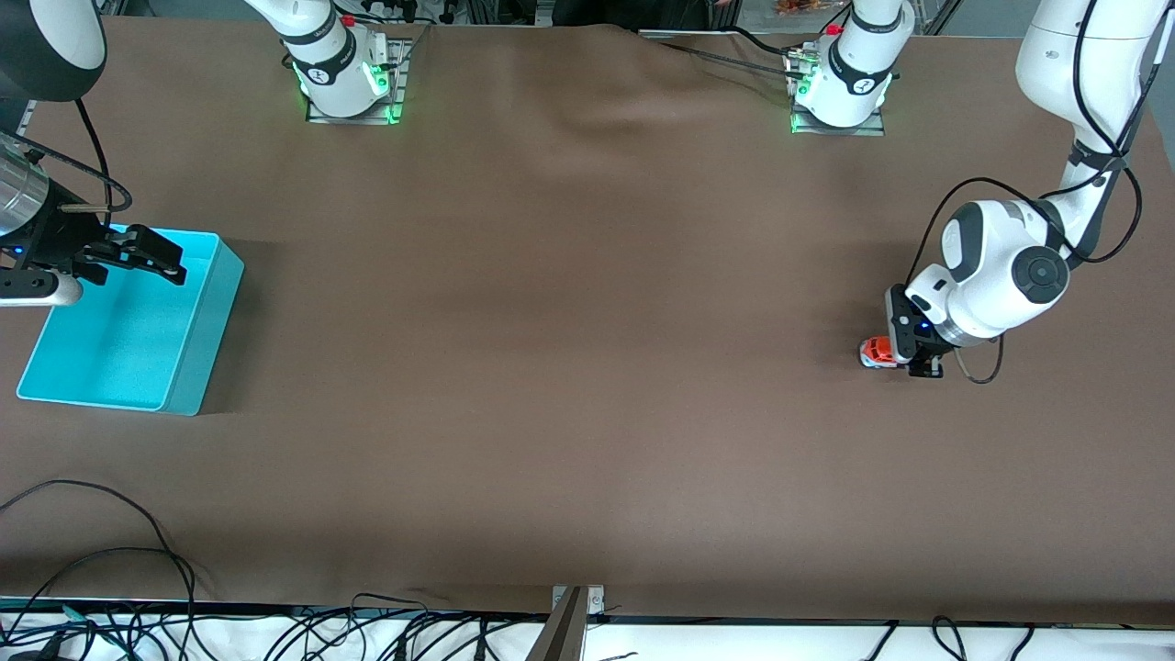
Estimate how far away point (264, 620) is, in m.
0.958
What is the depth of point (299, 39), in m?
1.076
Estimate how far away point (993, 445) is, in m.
1.041
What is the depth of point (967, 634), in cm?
95.0
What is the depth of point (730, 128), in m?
1.242
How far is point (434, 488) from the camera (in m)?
1.013
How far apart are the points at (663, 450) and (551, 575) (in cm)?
27.6
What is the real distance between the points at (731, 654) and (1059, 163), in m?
1.161
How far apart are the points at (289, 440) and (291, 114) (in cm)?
68.2
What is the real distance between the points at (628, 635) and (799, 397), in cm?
49.1
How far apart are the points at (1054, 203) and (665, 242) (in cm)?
59.4
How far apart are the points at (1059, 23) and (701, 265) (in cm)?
61.9
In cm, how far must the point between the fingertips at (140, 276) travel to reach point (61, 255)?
12.8
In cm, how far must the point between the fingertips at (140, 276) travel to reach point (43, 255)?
13.6
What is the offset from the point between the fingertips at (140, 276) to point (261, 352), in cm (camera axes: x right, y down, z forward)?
-7.2, 10.4, 39.0
